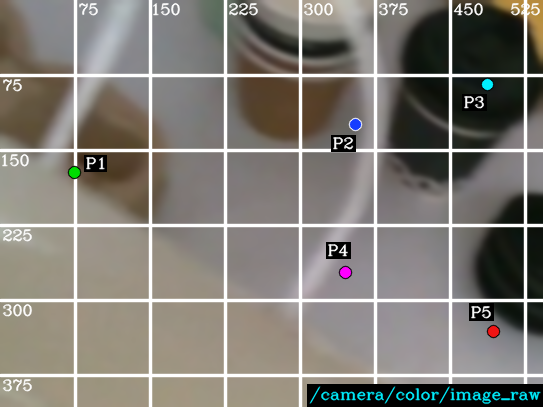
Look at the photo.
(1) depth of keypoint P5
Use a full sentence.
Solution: Keypoint P5 is at a depth of 20.1 in.
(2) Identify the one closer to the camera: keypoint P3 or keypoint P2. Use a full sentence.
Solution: Between keypoint P3 and keypoint P2, the one that comes first in depth is keypoint P3.
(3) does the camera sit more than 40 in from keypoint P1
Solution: nope
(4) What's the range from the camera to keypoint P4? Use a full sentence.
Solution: From where the picture was taken, keypoint P4 is about 20.6 in away.
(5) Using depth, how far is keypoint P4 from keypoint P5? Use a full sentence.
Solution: The actual distance between keypoint P4 and keypoint P5 is close to 4.0 in.
